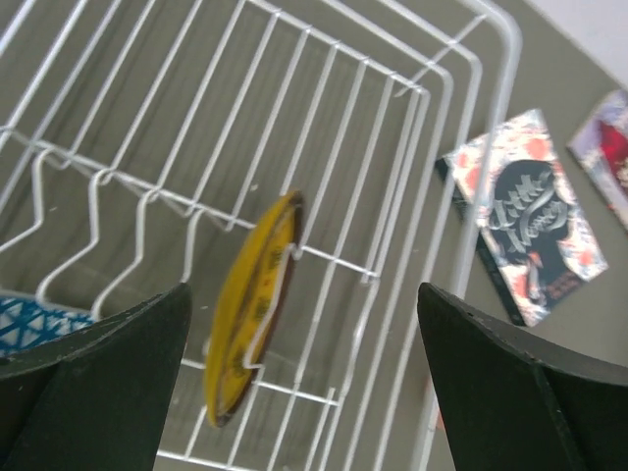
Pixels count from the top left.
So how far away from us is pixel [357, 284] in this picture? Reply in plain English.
It's about 13.8 in away.

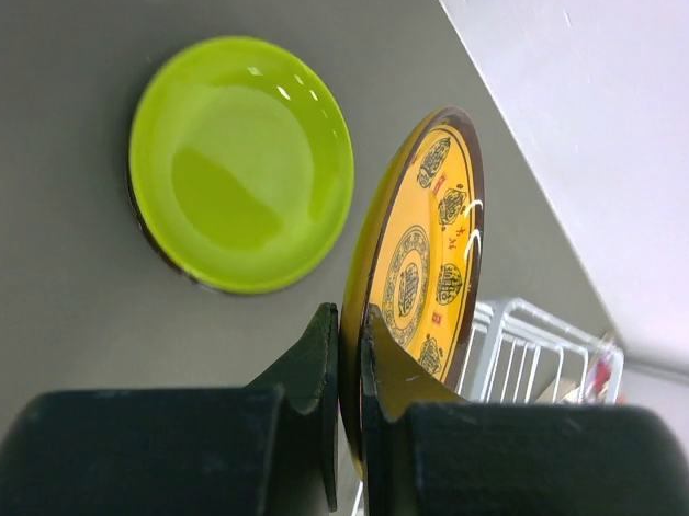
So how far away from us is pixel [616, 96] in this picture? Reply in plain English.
It's about 16.0 in away.

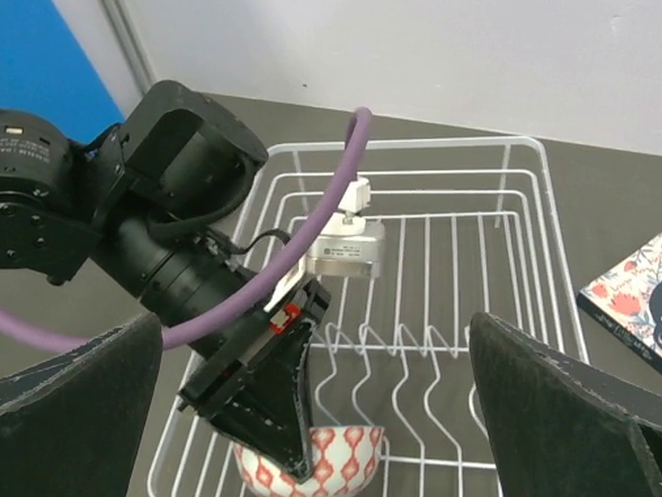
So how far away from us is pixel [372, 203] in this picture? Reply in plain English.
It's about 26.9 in away.

